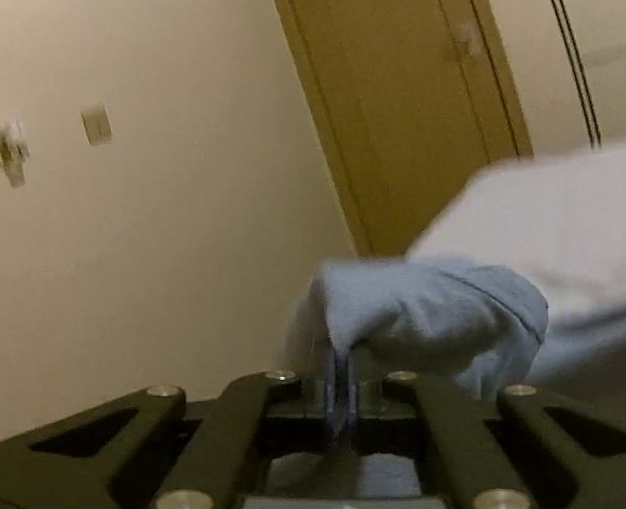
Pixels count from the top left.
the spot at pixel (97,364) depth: 1.45 m
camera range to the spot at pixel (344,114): 2.65 m
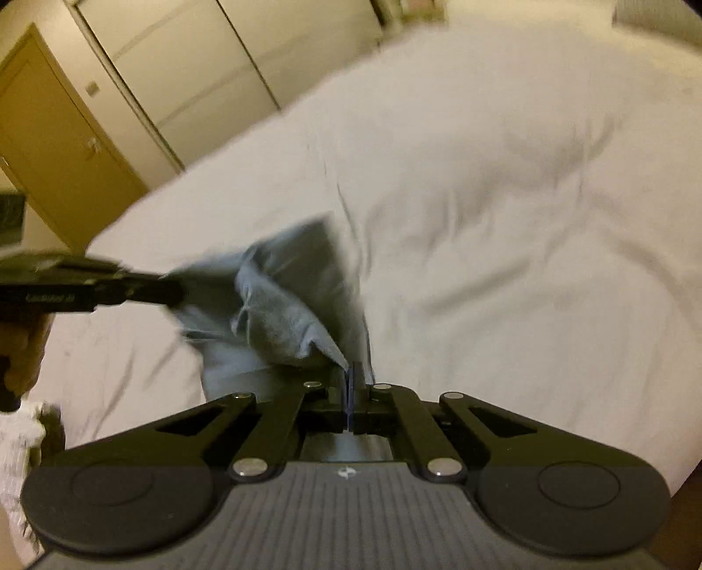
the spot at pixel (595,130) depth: 0.35 m
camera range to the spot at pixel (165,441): 0.06 m
